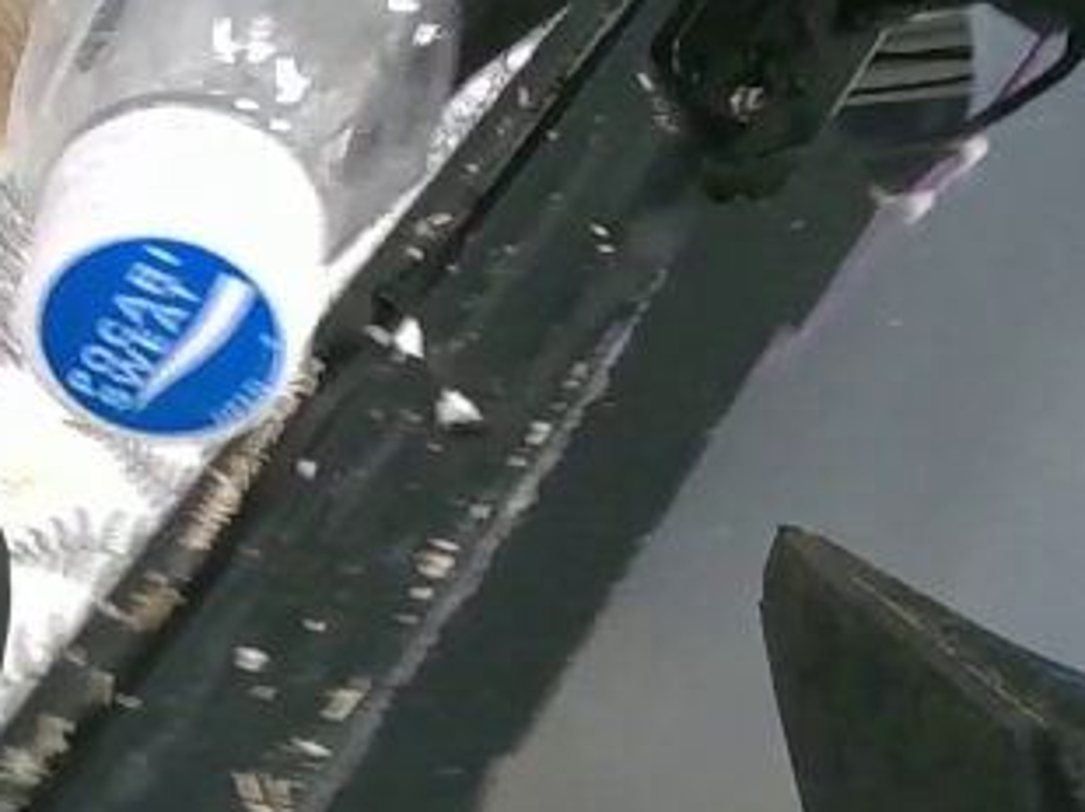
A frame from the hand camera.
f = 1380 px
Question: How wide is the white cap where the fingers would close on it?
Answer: 29 mm

